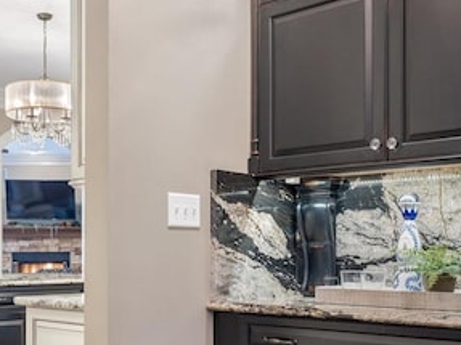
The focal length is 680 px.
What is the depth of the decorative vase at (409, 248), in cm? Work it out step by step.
Edge pixels: (408, 193), (409, 290)
True span ≈ 33.5 cm
Span in pixels = √((409 - 408)² + (290 - 193)²) = 97 px
Distance from the camera = focal length × true span / span in pixels = 680 × 33.5 / 97 = 234.8 cm
